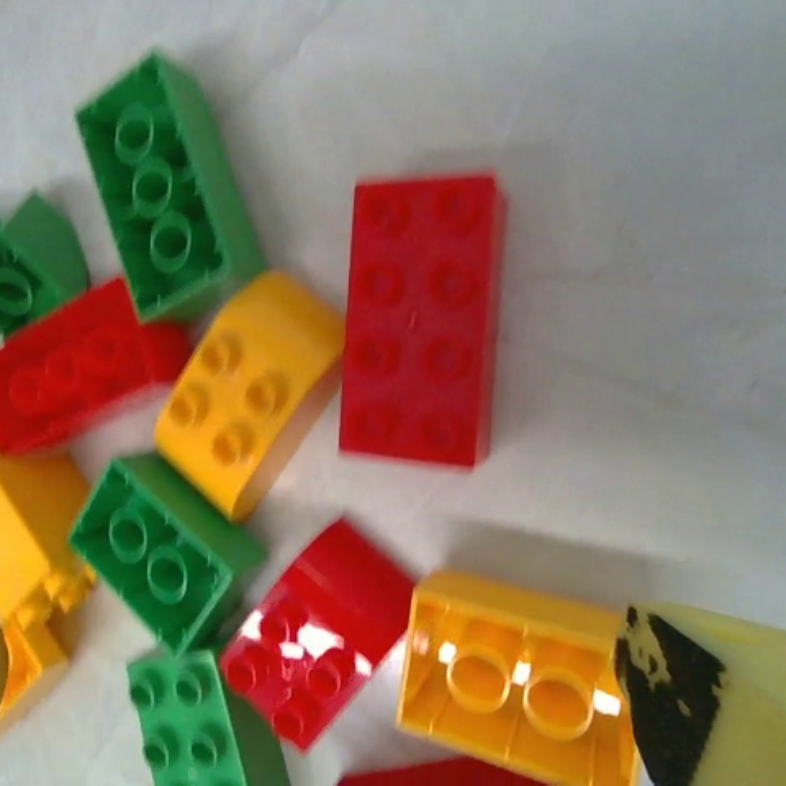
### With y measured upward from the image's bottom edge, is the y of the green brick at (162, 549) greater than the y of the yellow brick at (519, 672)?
Yes

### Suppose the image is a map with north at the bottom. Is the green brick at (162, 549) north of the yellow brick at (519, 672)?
No

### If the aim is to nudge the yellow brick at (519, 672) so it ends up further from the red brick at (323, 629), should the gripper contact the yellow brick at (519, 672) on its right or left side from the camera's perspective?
Left

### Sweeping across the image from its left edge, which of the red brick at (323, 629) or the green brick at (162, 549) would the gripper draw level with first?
The green brick

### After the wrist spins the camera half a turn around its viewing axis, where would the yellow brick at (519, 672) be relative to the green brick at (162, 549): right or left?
Left

